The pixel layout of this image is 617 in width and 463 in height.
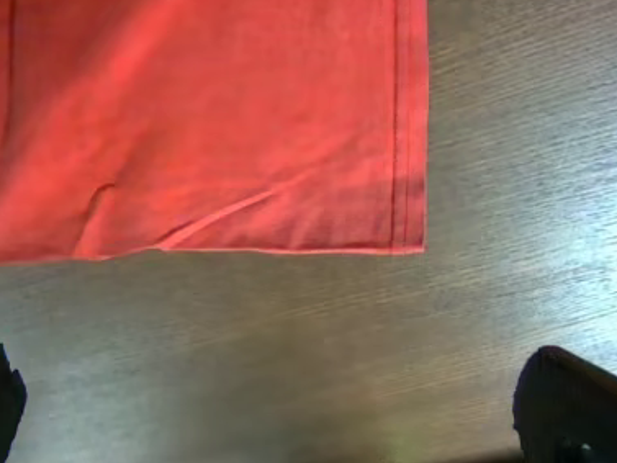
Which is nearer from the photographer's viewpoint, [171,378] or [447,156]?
[447,156]

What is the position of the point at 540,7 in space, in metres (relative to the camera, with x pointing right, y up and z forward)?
(0.098, 0.095, 0.235)

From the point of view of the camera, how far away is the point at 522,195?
10.43 inches

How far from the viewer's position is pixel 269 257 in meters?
0.284

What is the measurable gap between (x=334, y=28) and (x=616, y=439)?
20.5 cm

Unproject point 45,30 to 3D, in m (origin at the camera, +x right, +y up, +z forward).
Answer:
(-0.126, 0.096, 0.246)

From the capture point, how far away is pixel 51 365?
0.319 m

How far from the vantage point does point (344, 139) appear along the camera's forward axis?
0.849ft

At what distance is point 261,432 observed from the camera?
328mm

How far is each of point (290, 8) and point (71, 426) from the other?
11.38 inches

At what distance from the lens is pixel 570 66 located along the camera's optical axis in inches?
9.58

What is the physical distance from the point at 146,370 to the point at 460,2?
0.850 ft

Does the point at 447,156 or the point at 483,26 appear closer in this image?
the point at 483,26

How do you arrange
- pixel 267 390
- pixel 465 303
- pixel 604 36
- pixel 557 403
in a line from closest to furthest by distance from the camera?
pixel 557 403
pixel 604 36
pixel 465 303
pixel 267 390

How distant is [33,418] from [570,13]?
1.241 feet

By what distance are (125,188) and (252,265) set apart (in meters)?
0.079

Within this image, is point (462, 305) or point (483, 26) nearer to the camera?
point (483, 26)

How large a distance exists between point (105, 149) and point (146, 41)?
5.8 centimetres

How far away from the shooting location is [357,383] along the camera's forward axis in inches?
12.20

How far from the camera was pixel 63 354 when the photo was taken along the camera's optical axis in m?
0.315

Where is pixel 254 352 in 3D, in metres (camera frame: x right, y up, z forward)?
(-0.032, -0.071, 0.307)

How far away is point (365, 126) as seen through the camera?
0.256 metres

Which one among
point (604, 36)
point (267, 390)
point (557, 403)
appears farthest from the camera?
point (267, 390)
